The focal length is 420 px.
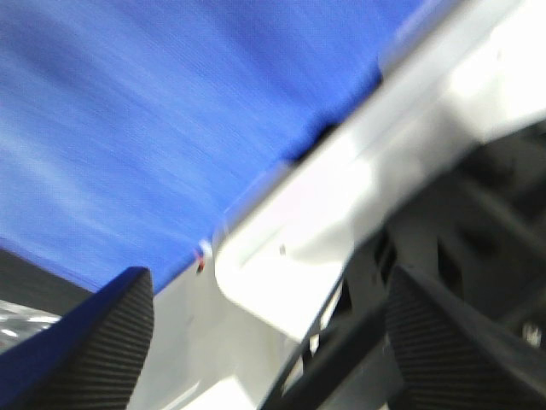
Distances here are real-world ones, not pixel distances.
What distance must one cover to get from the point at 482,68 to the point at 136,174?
0.17m

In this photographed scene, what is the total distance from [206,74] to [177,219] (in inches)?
2.97

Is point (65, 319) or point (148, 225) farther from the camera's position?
point (148, 225)

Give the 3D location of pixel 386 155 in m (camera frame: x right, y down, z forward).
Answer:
(0.058, -0.016, 0.215)

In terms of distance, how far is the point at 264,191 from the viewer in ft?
0.69

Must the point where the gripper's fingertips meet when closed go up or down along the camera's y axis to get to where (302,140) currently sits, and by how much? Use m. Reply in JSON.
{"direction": "up", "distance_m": 0.053}

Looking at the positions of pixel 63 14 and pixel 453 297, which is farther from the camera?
pixel 63 14

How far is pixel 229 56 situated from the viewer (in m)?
0.17

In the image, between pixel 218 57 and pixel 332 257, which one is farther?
pixel 332 257

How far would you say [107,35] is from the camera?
15.5 cm

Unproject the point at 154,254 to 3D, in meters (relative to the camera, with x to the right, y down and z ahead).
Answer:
(-0.061, 0.035, 0.219)

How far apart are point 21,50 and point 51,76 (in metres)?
0.01

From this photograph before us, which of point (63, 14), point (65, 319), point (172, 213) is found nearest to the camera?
point (65, 319)

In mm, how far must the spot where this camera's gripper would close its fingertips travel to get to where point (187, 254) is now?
112

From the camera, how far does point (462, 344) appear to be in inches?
3.22

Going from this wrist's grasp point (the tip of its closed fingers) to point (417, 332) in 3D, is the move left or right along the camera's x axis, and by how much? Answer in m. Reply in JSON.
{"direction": "right", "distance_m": 0.035}

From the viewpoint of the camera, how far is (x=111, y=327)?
0.09 meters

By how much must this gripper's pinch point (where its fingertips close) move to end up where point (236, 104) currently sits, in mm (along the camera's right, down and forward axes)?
(-15, -67, 63)

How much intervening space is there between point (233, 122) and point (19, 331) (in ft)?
0.54

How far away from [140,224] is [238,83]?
0.279 ft

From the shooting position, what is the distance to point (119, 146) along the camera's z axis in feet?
0.60

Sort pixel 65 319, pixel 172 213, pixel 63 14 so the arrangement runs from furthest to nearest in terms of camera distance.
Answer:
pixel 172 213
pixel 63 14
pixel 65 319

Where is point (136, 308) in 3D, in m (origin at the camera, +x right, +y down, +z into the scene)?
(-0.033, 0.030, 0.105)

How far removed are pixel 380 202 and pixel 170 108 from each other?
0.12 metres

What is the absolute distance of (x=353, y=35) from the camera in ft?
0.58

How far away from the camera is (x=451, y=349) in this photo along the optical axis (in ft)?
0.28

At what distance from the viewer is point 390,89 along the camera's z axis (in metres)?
0.19
